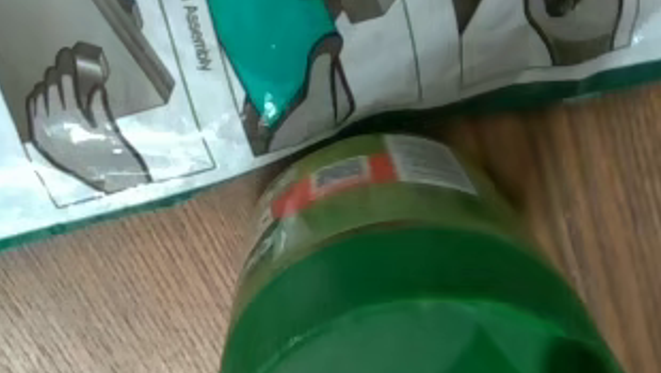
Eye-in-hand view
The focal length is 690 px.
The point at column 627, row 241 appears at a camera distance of 7.3 inches.
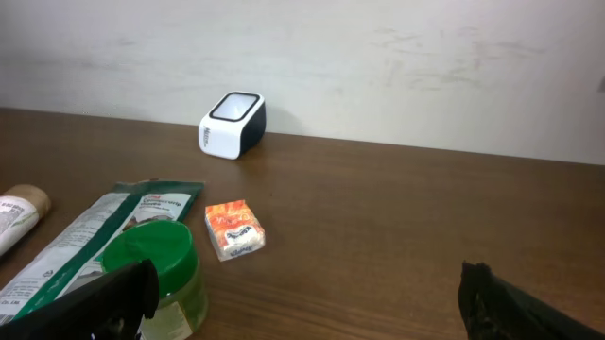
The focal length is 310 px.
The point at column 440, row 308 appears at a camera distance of 11.1 inches.
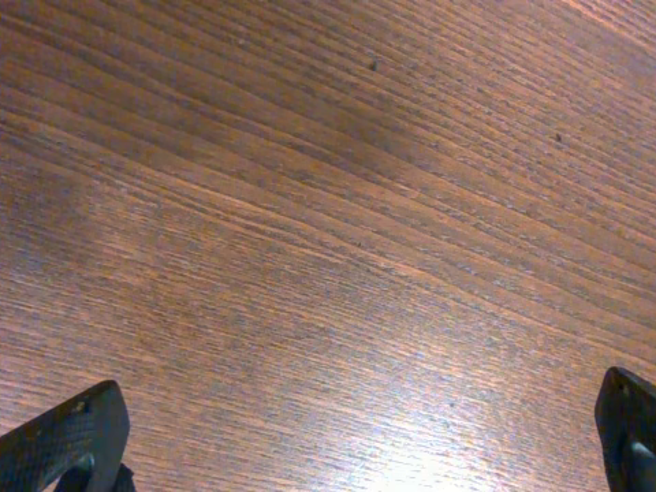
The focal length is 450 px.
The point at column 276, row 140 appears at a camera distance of 5.3 inches.
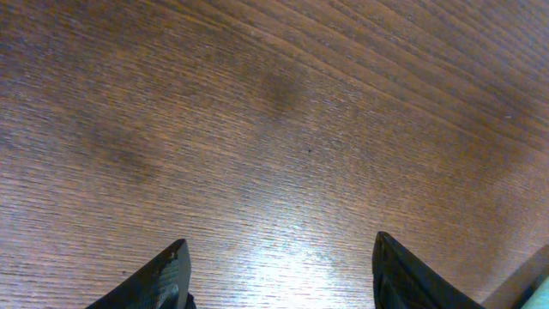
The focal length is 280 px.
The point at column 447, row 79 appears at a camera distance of 5.4 inches.
